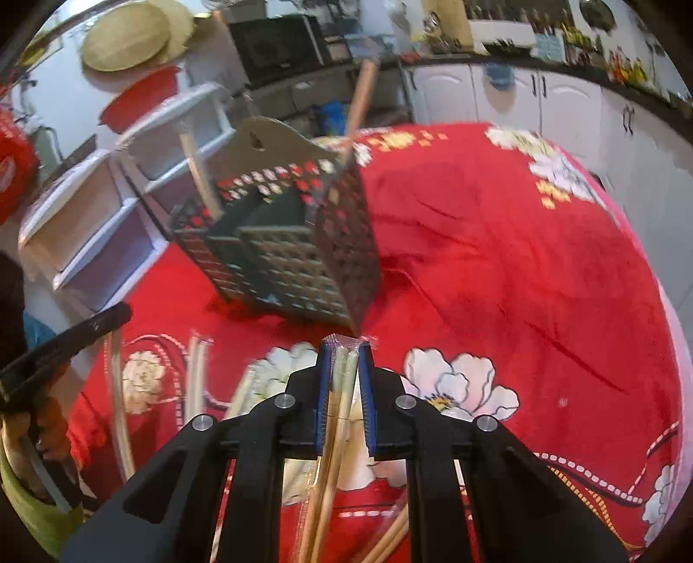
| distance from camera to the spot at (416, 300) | 21.1 cm |
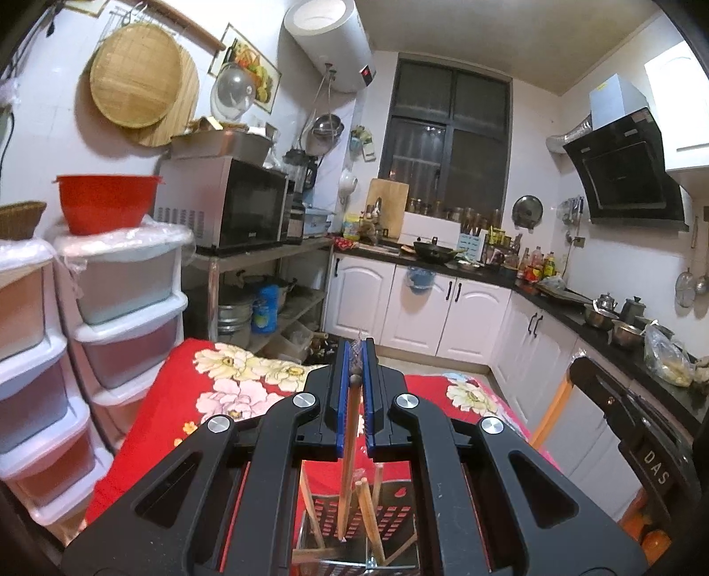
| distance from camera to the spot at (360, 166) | 217.6 cm |
